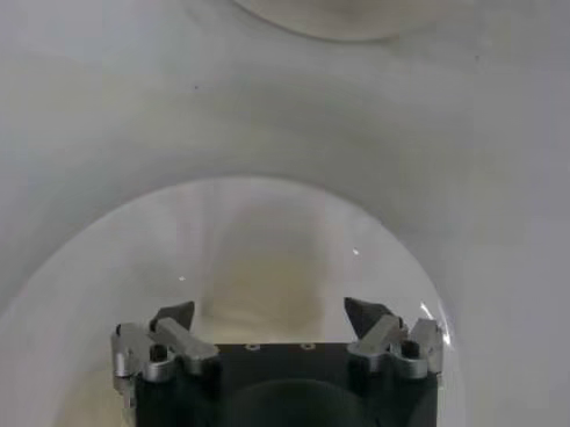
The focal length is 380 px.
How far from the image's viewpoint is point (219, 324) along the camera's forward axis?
24.3 cm

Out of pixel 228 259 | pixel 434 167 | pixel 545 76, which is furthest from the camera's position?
pixel 545 76

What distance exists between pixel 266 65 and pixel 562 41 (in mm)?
271

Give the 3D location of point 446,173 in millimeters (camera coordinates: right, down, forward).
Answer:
(125, -31, 309)

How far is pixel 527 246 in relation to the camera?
0.332m

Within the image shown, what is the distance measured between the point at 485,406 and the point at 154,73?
353 mm

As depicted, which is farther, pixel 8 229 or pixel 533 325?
pixel 533 325

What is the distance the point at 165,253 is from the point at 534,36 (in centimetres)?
35.2

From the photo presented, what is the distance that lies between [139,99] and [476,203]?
26.6 centimetres

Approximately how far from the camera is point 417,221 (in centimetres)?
29.9

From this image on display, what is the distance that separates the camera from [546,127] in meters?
0.343

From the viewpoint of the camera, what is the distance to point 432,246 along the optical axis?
0.994 ft

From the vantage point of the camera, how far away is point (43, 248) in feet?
0.711

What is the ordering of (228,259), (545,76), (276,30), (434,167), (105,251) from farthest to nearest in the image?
(545,76) > (434,167) > (276,30) > (228,259) > (105,251)

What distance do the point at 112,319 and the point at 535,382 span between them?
0.339 m

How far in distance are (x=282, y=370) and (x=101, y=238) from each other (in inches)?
4.91

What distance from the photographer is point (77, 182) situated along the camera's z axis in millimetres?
224

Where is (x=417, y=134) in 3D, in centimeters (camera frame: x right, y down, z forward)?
(10.0, -6.1, 30.2)

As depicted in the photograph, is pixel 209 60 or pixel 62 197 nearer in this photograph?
pixel 62 197

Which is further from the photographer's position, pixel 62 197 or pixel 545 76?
pixel 545 76

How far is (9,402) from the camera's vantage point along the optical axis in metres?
0.191

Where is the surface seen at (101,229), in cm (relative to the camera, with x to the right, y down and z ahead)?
(-10.1, 0.9, 20.3)

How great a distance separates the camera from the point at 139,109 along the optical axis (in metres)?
0.238
